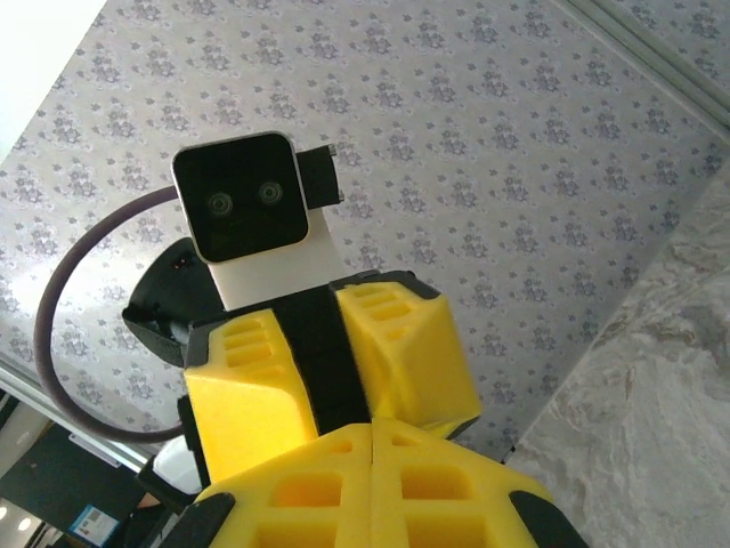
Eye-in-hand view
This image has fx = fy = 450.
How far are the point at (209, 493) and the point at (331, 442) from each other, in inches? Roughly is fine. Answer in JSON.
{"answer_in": 1}
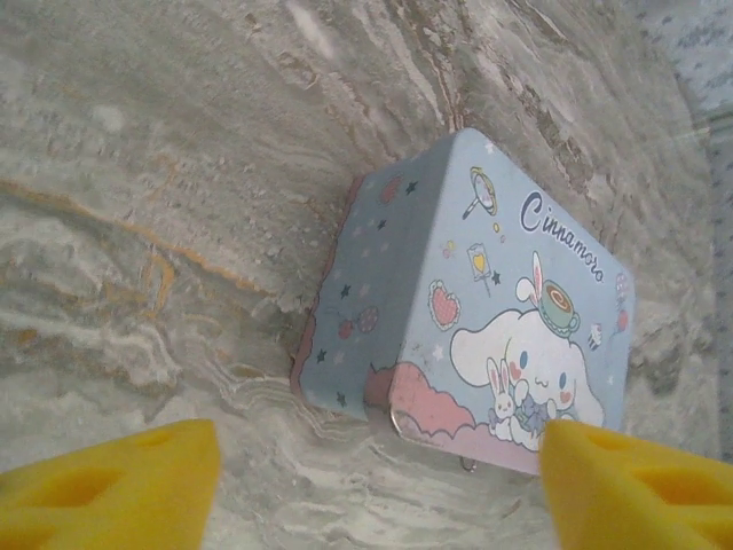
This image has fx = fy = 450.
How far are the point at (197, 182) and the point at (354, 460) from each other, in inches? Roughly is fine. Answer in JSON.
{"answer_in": 6}
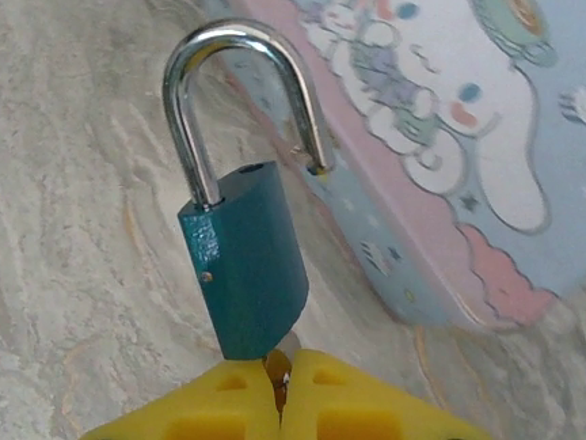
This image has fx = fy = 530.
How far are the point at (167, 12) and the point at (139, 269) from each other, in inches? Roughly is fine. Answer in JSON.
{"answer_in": 5}
